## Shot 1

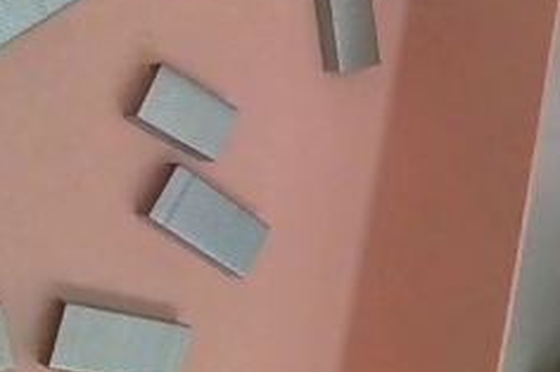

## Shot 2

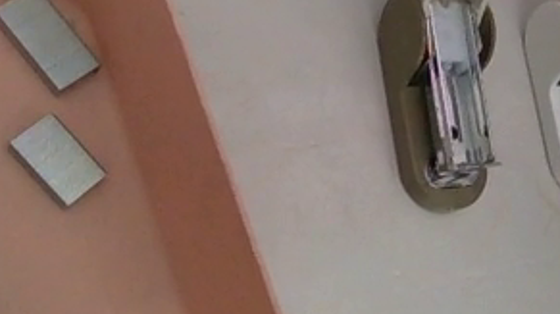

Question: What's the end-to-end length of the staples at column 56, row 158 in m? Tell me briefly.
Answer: 0.020 m or so.

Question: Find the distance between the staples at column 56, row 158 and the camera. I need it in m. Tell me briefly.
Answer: Roughly 0.181 m from the viewpoint.

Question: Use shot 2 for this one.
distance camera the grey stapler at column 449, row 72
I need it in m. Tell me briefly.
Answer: 0.224 m from the camera.

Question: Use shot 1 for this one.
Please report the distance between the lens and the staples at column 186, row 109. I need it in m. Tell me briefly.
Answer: Estimated at 0.187 m.

